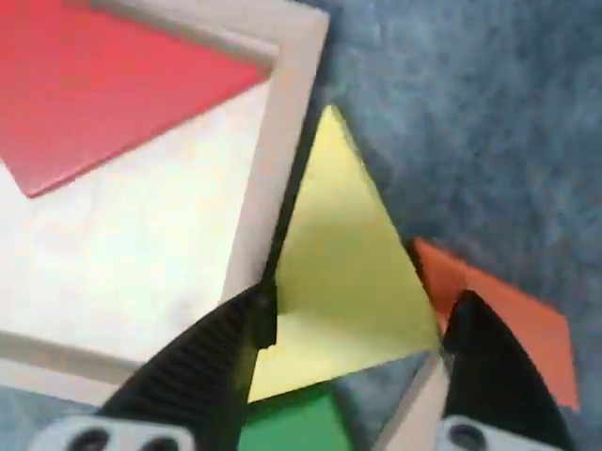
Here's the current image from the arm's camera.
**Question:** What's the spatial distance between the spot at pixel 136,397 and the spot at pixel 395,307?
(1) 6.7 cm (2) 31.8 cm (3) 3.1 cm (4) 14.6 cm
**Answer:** (1)

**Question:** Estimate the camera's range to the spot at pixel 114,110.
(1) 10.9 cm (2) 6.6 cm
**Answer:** (1)

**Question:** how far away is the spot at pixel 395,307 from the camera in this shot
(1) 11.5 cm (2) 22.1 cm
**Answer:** (1)

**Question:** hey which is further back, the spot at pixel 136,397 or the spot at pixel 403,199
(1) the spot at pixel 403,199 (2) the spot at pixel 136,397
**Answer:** (1)

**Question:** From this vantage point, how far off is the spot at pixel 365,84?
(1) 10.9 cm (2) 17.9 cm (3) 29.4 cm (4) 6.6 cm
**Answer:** (1)

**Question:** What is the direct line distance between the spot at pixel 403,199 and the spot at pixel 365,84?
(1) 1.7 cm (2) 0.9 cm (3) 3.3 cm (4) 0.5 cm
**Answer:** (3)

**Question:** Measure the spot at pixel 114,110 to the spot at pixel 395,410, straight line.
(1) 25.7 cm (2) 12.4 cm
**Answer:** (2)

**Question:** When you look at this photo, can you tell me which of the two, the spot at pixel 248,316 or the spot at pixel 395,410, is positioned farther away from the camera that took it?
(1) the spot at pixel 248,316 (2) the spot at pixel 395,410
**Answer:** (2)

